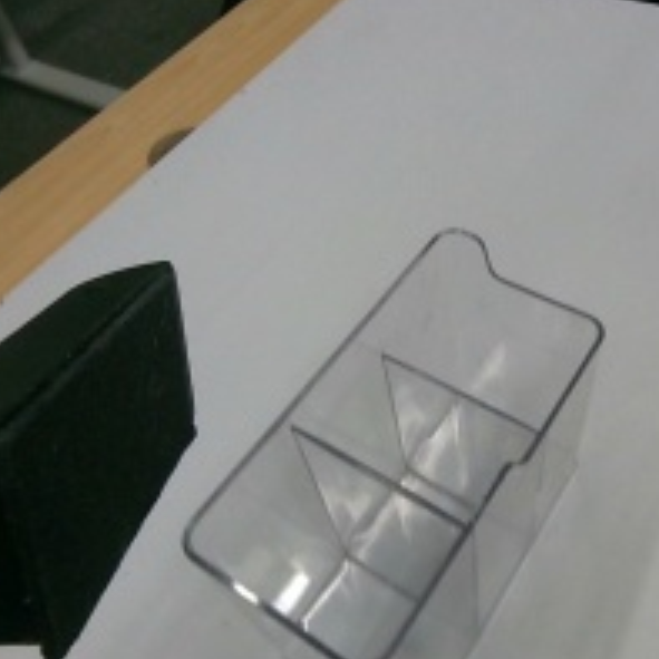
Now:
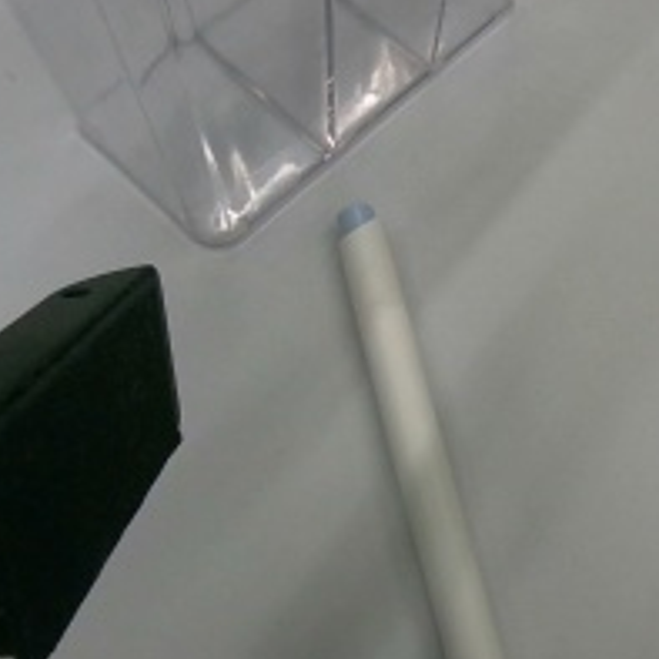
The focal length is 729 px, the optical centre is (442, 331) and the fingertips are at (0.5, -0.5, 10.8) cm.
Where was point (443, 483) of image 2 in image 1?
out of view
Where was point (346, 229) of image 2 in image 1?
out of view
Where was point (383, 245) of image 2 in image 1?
out of view
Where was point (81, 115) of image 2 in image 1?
[282, 647]
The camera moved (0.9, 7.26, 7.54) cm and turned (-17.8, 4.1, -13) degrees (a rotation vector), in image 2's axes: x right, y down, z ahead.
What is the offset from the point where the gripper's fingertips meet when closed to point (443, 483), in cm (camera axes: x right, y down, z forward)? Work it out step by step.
In image 1: out of view, so can't triangulate
Depth ≈ 16.9 cm
Right of the camera = (x − centre x) × depth / focal length = (443 − 442) × 16.9 / 729 = 0.0 cm
Down from the camera = (y − centre y) × depth / focal length = (483 − 331) × 16.9 / 729 = 3.5 cm
From the fingertips = (right, down, depth) − fingertips = (0.0, 3.5, 16.9) − (0.5, -0.5, 10.8) = (-0.5, 4.0, 6.1) cm
Between the fingers? no
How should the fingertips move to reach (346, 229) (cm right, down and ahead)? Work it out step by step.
In image 1: out of view, so can't triangulate
Depth ≈ 19.2 cm
Right of the camera = (x − centre x) × depth / focal length = (346 − 442) × 19.2 / 729 = -2.5 cm
Down from the camera = (y − centre y) × depth / focal length = (229 − 331) × 19.2 / 729 = -2.7 cm
From the fingertips = (right, down, depth) − fingertips = (-2.5, -2.7, 19.2) − (0.5, -0.5, 10.8) = (-3.0, -2.2, 8.4) cm
Between the fingers? no
